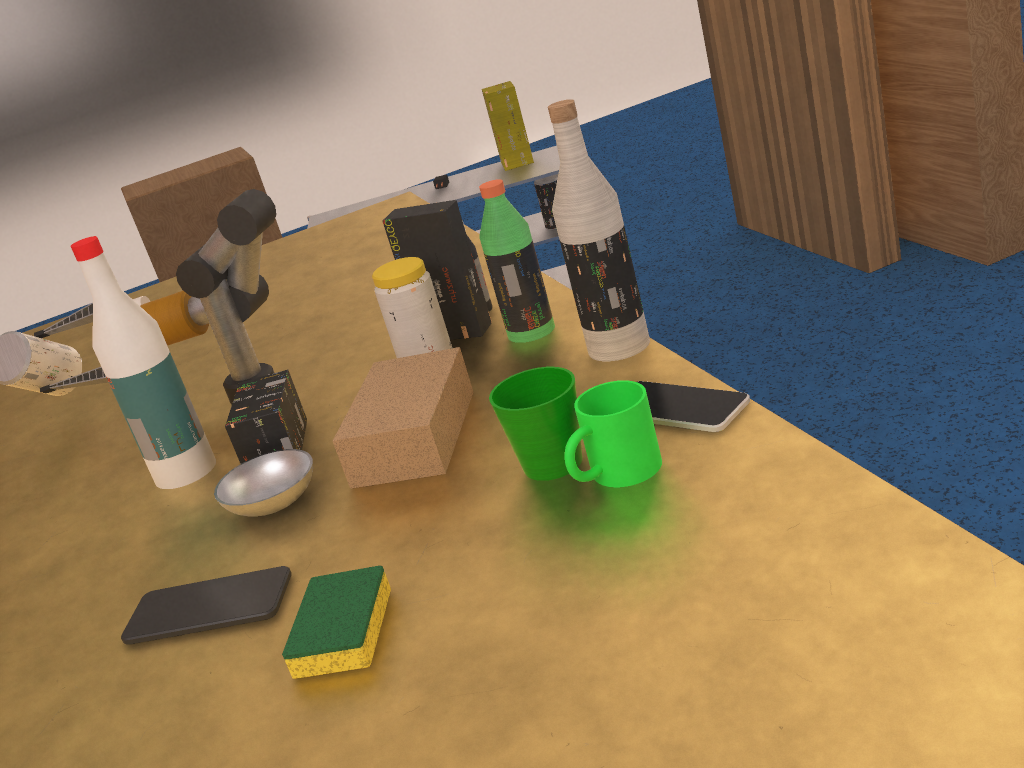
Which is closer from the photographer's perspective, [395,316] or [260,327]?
[395,316]

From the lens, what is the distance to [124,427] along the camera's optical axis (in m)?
1.568

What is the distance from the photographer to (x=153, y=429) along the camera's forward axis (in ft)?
4.351

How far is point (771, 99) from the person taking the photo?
3.703 meters

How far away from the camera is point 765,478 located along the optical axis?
41.82 inches

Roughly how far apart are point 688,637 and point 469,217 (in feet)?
14.420

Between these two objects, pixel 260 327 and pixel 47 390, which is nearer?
pixel 47 390

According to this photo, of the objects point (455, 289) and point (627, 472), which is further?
point (455, 289)

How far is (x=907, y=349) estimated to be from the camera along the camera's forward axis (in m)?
3.096

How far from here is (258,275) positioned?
148.4 cm

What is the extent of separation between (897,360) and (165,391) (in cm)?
224.4

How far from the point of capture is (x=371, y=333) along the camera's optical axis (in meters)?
1.644

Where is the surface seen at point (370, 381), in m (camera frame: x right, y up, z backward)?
(-0.163, 0.003, -1.334)

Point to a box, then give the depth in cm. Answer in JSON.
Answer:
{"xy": [266, 416], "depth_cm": 130.1}

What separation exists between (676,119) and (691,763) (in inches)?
206.88

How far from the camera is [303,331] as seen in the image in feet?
5.651

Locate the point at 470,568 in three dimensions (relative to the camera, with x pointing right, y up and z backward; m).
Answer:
(-0.038, -0.169, -1.055)

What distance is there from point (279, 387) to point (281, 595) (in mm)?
342
